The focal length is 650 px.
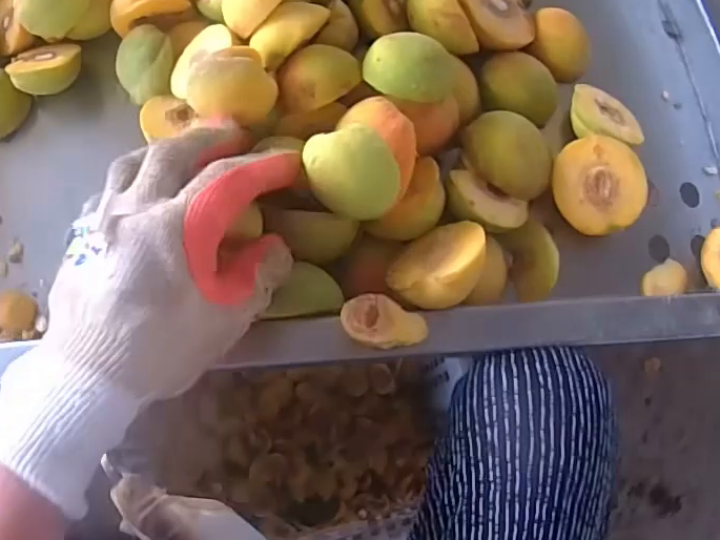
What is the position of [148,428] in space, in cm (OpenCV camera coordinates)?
(-23.3, 17.7, 67.7)

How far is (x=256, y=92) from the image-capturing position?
0.372 m

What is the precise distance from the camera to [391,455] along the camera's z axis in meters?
0.704

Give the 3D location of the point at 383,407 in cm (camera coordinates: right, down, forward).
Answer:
(2.8, 14.9, 70.6)

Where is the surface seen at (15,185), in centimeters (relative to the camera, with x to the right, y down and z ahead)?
(-25.7, -7.2, 44.0)

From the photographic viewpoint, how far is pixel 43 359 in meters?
0.271

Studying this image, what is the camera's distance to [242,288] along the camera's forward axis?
31.1cm

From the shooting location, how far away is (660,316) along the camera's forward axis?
37.3cm

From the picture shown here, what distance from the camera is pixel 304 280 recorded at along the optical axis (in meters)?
0.374

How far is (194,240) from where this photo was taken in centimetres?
29.1

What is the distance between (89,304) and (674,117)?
44.8cm

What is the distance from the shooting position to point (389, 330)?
0.350 meters

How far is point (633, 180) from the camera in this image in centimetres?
40.1
